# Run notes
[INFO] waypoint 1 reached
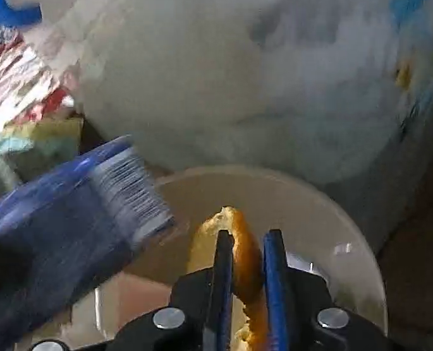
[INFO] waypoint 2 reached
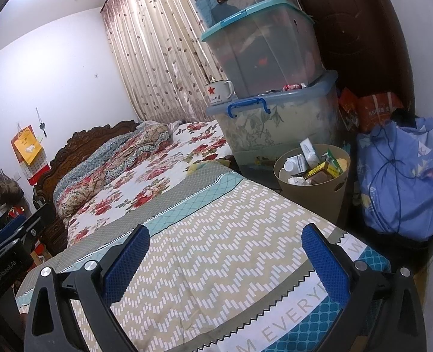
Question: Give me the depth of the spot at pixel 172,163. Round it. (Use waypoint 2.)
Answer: approx. 114 centimeters

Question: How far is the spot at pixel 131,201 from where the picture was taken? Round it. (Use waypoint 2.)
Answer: approx. 87 centimeters

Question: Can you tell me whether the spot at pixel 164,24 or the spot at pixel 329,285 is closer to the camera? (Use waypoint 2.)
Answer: the spot at pixel 329,285

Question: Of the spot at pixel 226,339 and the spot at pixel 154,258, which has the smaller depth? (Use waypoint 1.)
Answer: the spot at pixel 226,339

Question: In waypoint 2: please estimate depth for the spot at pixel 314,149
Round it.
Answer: approx. 43 centimeters

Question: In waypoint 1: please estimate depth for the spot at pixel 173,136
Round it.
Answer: approx. 28 centimeters

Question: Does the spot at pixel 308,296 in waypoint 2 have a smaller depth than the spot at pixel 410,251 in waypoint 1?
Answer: yes

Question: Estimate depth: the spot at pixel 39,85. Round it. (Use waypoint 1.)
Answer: approx. 72 centimeters

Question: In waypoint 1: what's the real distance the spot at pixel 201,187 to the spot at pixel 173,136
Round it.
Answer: approx. 5 centimeters

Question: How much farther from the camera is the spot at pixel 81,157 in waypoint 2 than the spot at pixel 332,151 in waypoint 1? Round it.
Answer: 166 centimeters

